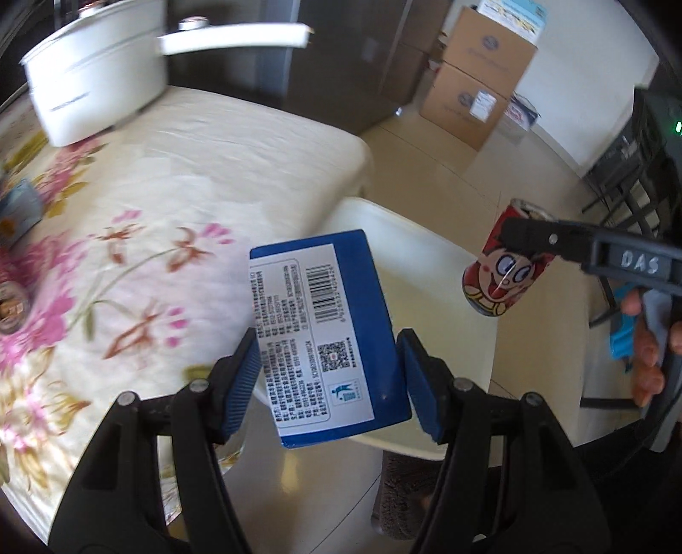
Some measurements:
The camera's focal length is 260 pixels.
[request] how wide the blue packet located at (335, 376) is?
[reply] 5.6 cm
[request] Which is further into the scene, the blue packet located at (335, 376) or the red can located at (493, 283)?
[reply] The red can
